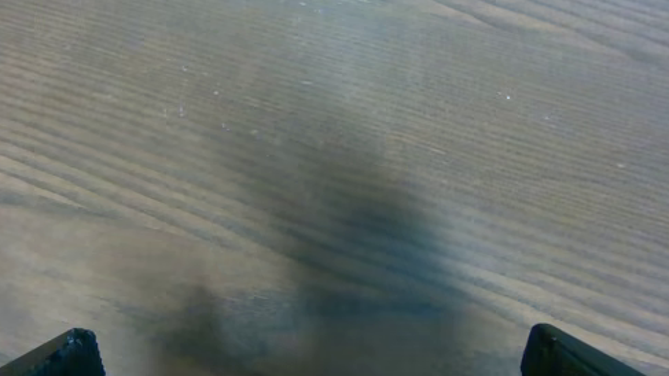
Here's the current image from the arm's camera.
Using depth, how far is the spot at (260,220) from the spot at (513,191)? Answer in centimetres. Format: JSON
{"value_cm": 12.3}
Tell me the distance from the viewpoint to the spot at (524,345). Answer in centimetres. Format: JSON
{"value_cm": 18.5}
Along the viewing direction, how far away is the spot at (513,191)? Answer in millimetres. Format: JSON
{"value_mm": 223}
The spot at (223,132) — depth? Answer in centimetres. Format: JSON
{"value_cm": 21.8}
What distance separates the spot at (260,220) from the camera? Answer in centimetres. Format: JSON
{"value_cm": 19.7}
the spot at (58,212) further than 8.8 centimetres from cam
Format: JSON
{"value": true}
